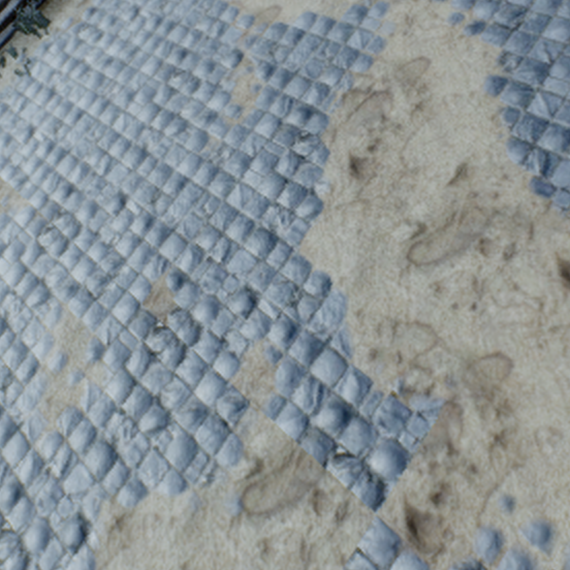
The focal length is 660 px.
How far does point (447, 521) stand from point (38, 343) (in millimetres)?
4050

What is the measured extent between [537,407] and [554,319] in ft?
2.02

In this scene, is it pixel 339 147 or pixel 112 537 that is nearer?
pixel 112 537

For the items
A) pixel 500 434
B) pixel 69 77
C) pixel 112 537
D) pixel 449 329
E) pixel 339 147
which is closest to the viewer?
pixel 500 434

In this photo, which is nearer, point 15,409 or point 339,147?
point 339,147

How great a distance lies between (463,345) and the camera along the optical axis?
494 centimetres

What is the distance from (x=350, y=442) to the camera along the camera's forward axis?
16.6 feet

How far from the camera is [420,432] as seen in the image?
192 inches

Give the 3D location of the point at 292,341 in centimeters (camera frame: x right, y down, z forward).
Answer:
(6, 40, 551)

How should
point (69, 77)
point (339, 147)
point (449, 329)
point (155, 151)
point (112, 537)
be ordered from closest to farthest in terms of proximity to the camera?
point (449, 329) → point (112, 537) → point (339, 147) → point (155, 151) → point (69, 77)

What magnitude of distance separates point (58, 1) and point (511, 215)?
7047mm

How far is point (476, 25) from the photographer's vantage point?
5806 millimetres

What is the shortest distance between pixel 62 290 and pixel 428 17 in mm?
4503

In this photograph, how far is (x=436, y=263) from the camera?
5221mm

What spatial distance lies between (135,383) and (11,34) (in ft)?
18.9

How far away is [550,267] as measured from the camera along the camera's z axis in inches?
191

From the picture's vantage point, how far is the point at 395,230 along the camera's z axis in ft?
17.9

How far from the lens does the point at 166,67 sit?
7325 millimetres

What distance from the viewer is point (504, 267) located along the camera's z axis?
197 inches

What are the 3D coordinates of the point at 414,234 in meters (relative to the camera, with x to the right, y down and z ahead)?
(1.05, -0.45, 5.38)

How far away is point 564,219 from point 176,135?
3.94 metres

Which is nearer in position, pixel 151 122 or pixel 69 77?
pixel 151 122

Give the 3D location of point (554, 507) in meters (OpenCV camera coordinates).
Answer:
(1.66, 1.31, 4.41)
